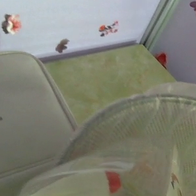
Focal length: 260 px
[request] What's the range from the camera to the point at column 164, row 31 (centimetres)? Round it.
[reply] About 80 cm
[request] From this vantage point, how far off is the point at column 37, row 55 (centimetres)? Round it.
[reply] About 63 cm
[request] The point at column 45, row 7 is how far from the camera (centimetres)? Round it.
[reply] About 54 cm
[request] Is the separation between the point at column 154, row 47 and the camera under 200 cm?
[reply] Yes
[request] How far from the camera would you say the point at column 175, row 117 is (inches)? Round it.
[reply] About 9 in
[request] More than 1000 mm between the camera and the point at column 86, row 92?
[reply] No
